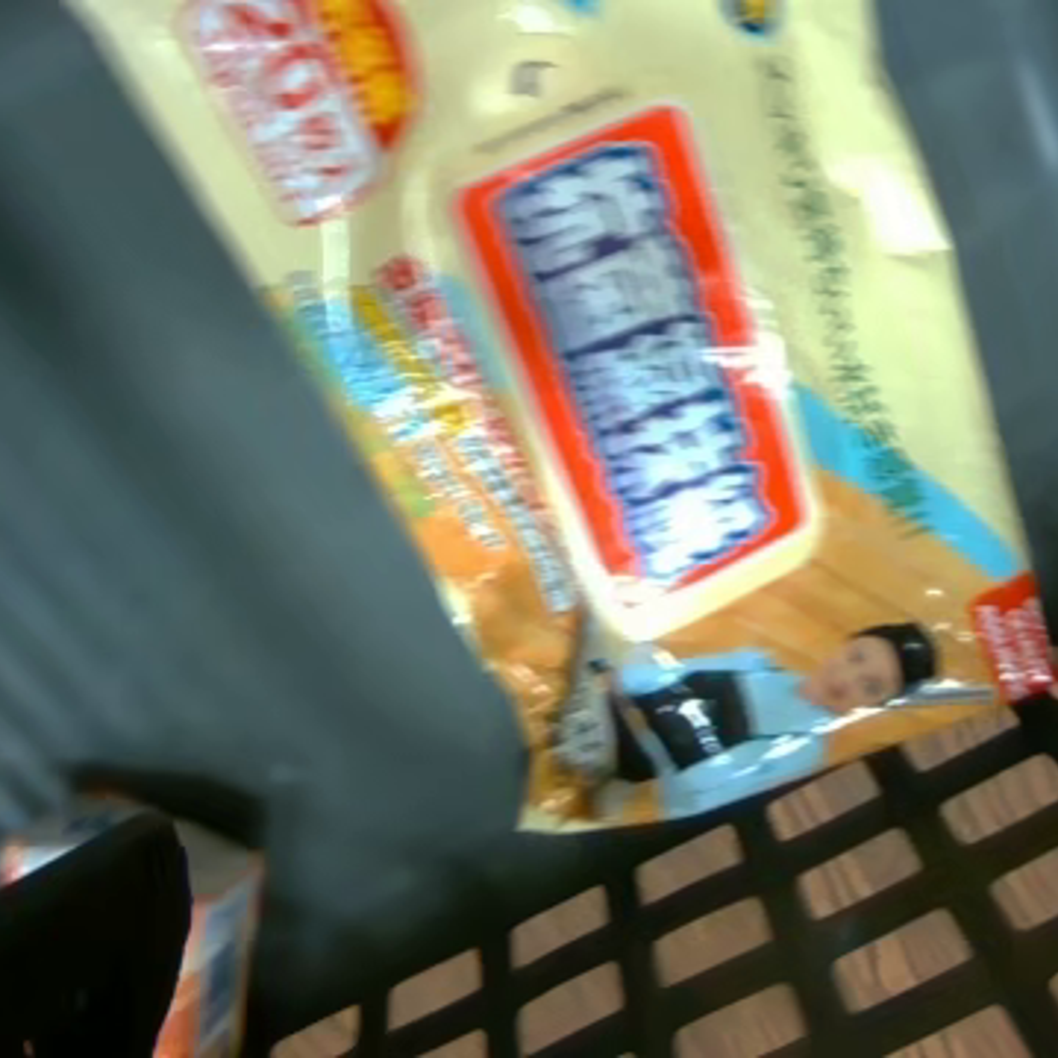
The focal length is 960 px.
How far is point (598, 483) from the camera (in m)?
0.182
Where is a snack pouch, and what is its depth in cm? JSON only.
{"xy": [574, 207], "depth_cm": 16.6}
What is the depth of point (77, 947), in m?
0.078
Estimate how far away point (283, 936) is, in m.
0.254
